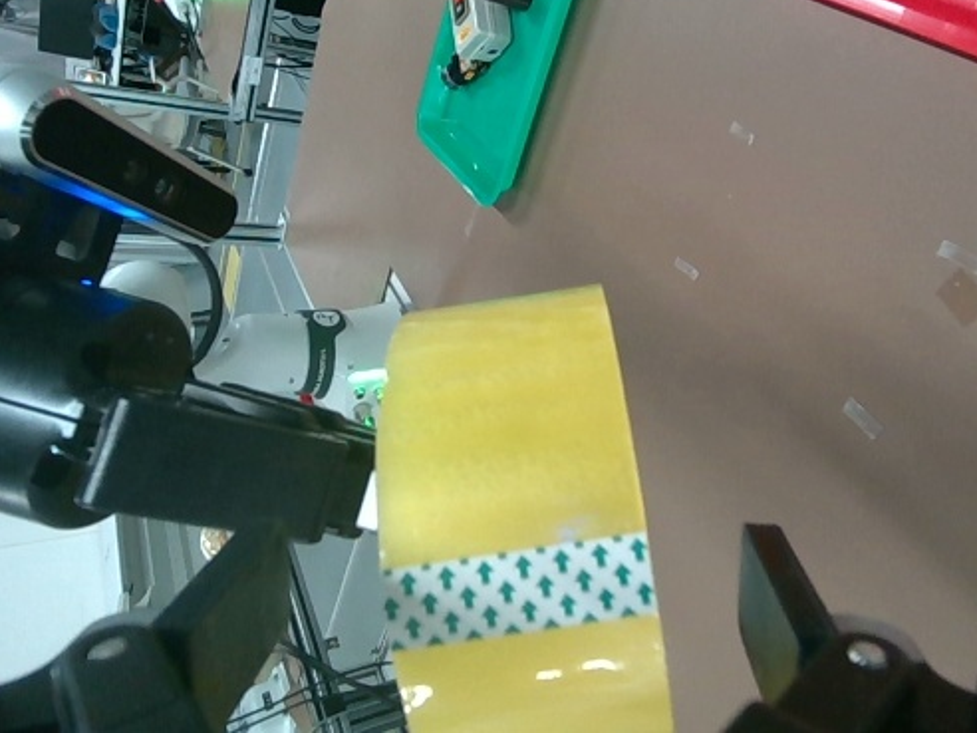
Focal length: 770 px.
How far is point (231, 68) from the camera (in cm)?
218.9
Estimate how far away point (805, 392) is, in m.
0.58
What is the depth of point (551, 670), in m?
0.17
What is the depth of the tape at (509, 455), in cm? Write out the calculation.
Actual size ≈ 6.2 cm
Edge pixels: (380, 544), (642, 507)
Size in the image = sqrt((642 - 380)^2 + (544 - 507)^2) = 265 px
Distance = focal length * actual size / size in the image = 770 * 6.2 / 265 = 18.0 cm
